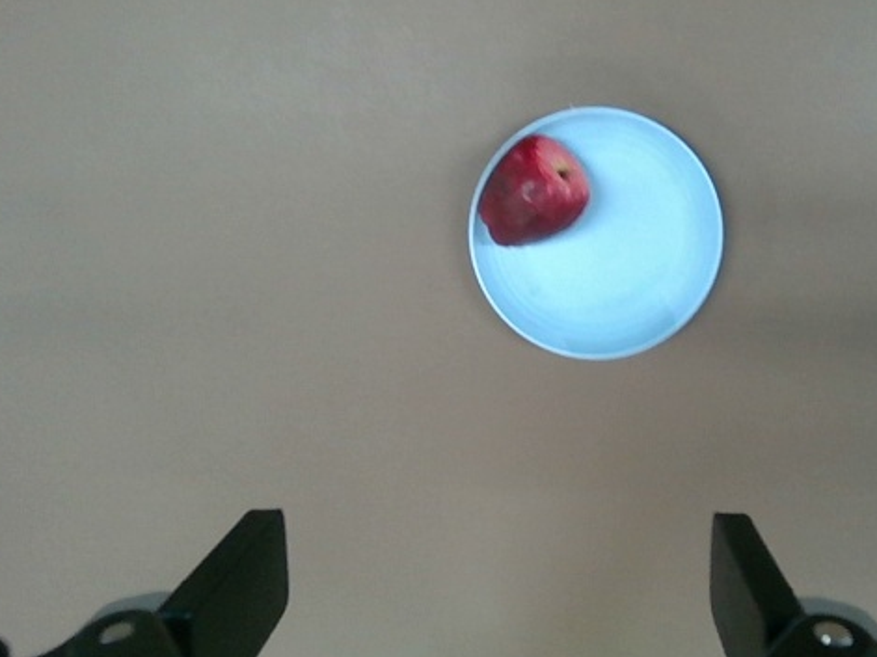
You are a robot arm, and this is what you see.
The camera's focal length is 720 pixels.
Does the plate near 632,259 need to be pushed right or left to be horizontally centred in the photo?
left

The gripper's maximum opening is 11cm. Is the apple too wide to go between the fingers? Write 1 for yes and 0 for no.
0

